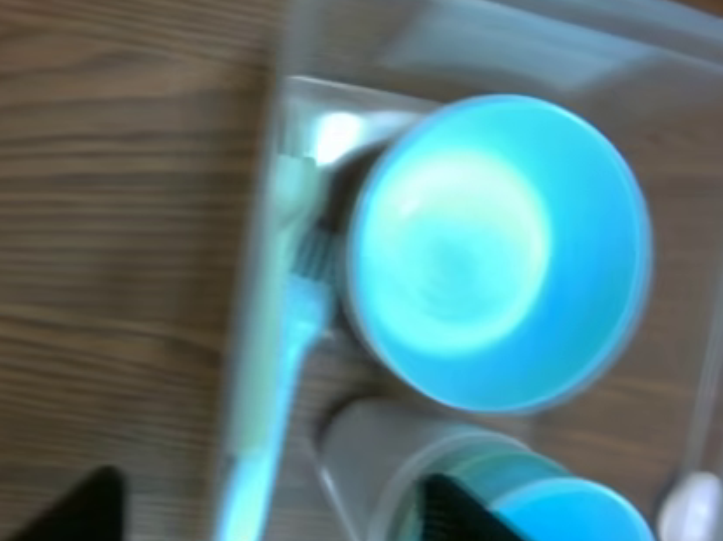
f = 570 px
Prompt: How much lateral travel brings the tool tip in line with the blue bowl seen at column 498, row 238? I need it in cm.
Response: Right 10.2 cm.

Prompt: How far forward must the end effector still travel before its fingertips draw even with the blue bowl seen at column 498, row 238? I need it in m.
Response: 0.174 m.

